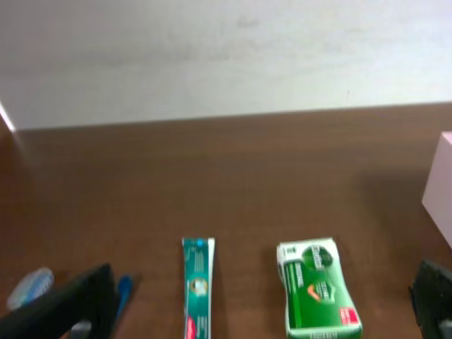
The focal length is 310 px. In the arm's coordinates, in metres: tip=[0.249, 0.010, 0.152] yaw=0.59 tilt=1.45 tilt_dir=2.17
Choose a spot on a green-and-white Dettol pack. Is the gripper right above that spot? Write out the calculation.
Green-and-white Dettol pack: at (321, 315)
Spot straight below the gripper: below the picture
Offset right in the picture ≈ 0.032 m
Offset up in the picture ≈ 0.069 m
Picture right, in the arm's axes = (cos(yaw), sin(yaw)) = (cos(0.59), sin(0.59)) = (0.831, 0.556)
Picture up, in the arm's axes = (-sin(yaw), cos(yaw)) = (-0.556, 0.831)
Move = offset right × picture right + offset up × picture up = 0.032 × (0.831, 0.556) + 0.069 × (-0.556, 0.831) = (-0.012, 0.075) m
New position = tip + move = (0.249, 0.010) + (-0.012, 0.075) = (0.237, 0.085) m
Length of the move = √((-0.012)² + 0.075²) = 0.076 m
Lined up (within 0.02 m)? 0.076 ≥ 0.02, so no
